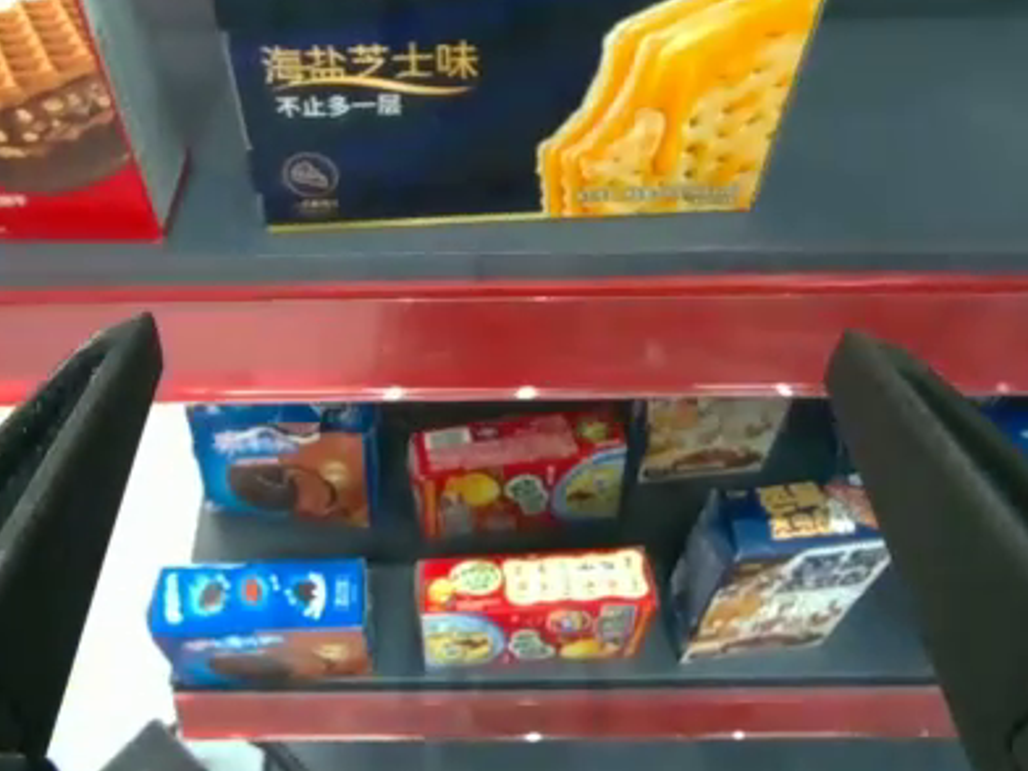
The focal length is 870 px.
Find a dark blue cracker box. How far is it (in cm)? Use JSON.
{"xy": [258, 625], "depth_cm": 51.3}
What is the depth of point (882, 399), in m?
0.111
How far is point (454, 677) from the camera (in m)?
0.558
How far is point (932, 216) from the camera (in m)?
0.268
